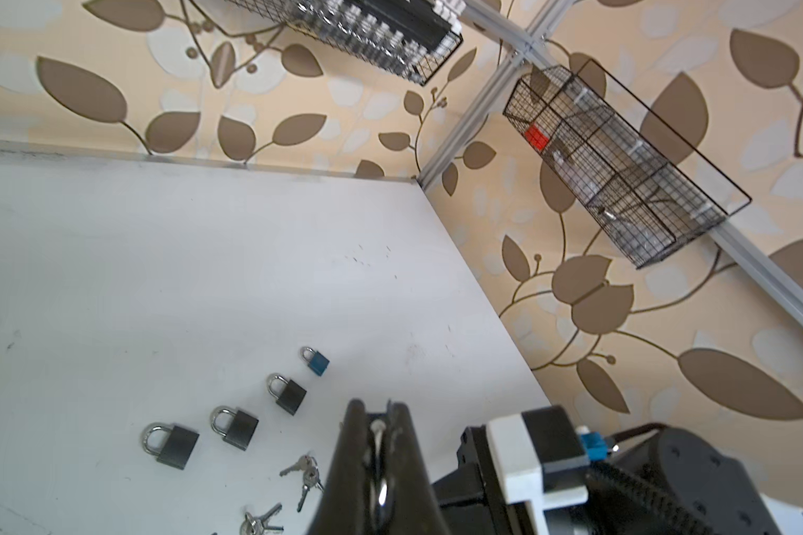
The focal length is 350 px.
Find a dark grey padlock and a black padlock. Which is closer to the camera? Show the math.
Dark grey padlock: pixel (173, 455), depth ≈ 36.4 cm
Black padlock: pixel (292, 396), depth ≈ 45.9 cm
Depths: 36.4 < 45.9
Answer: dark grey padlock
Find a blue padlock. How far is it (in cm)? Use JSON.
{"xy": [316, 361], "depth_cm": 50.8}
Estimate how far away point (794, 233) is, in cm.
51.3
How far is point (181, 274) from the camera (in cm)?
49.5
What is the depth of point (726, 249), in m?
0.546
